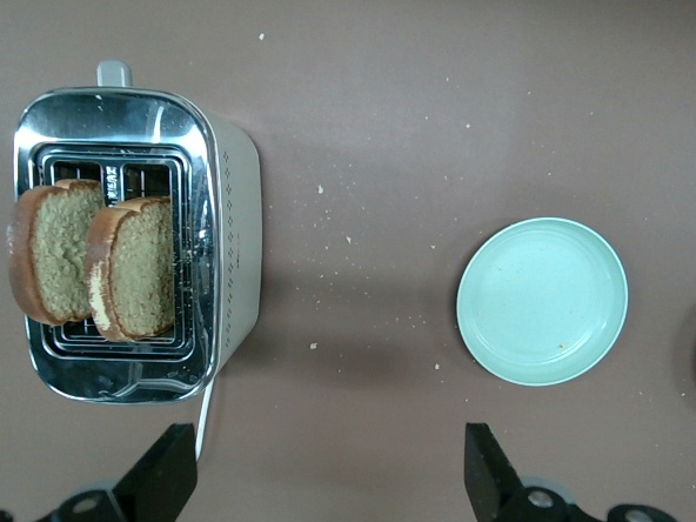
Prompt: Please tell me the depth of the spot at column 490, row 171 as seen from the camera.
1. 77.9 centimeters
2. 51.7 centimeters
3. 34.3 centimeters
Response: 2. 51.7 centimeters

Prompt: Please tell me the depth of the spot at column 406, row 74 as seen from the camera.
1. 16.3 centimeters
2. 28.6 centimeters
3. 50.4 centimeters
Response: 3. 50.4 centimeters

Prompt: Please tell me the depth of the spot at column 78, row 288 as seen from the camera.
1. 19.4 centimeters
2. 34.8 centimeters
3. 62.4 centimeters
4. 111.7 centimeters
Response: 2. 34.8 centimeters

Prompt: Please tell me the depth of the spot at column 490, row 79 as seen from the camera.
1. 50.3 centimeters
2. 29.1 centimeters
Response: 1. 50.3 centimeters

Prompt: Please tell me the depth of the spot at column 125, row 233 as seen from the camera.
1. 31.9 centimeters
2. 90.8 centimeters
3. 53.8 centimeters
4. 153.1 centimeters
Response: 1. 31.9 centimeters

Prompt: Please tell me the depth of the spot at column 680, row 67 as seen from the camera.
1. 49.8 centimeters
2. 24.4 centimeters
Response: 1. 49.8 centimeters

